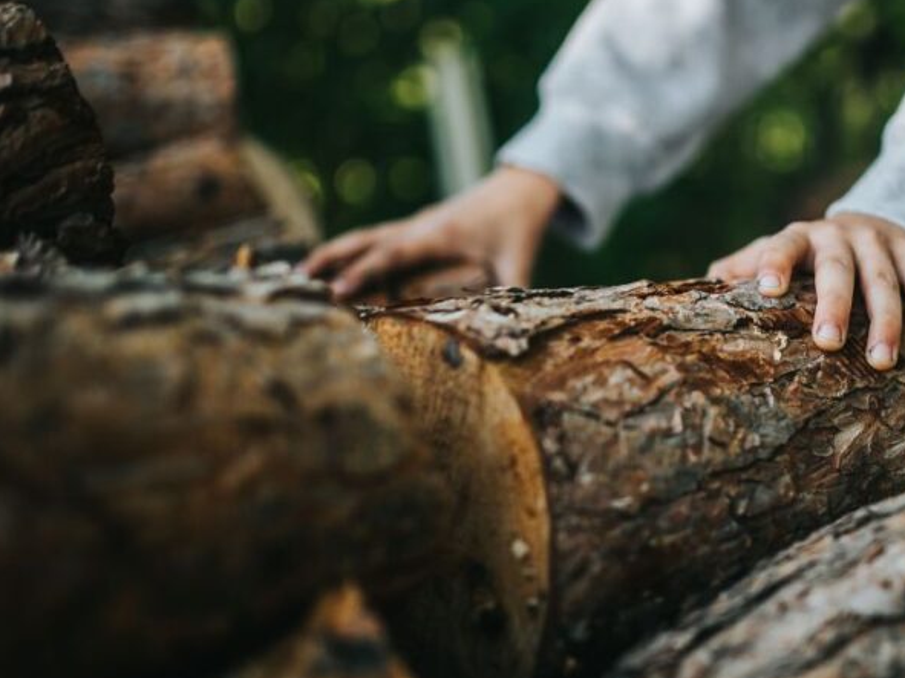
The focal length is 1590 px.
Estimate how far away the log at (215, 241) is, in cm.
88.2
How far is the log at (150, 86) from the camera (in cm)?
103.5
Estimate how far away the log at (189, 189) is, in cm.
97.8
